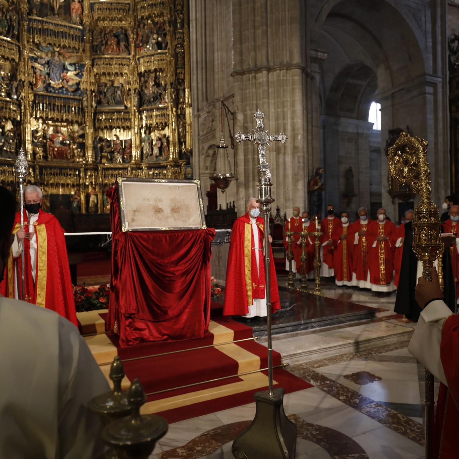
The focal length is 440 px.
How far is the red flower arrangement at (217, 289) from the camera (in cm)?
718.8
